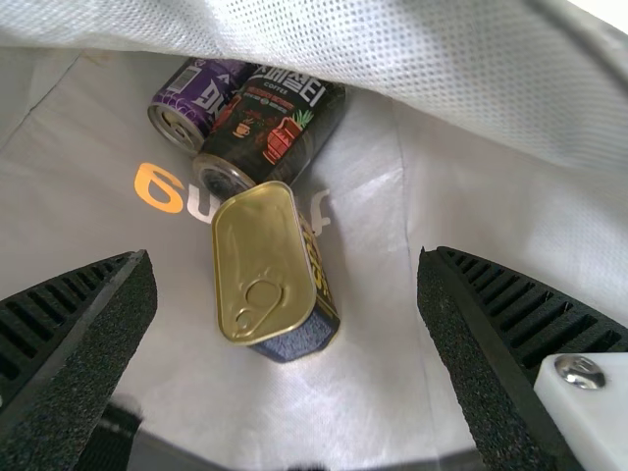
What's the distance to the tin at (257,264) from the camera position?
Roughly 8.5 in.
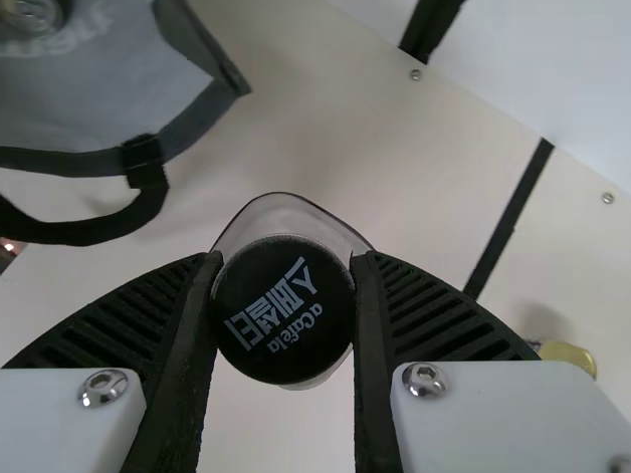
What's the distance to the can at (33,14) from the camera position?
Roughly 13.7 in.
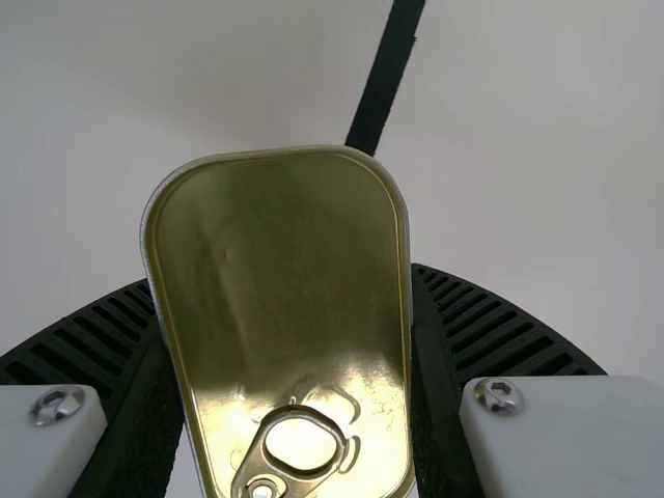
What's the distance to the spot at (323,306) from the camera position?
Roughly 3.6 in.
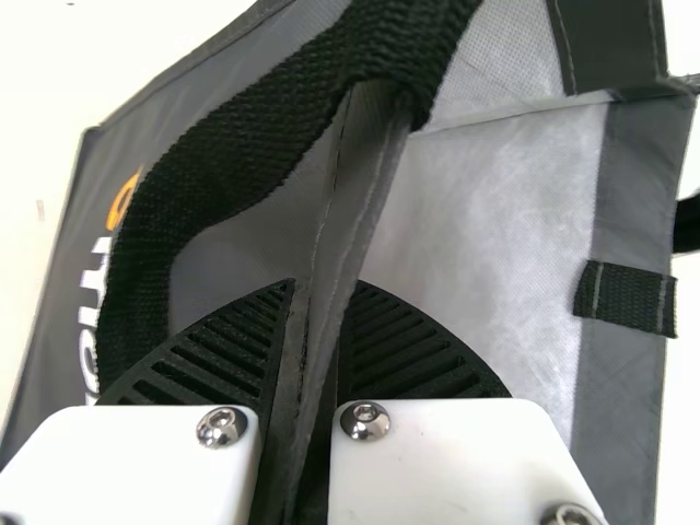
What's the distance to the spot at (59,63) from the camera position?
Roughly 18.0 in.
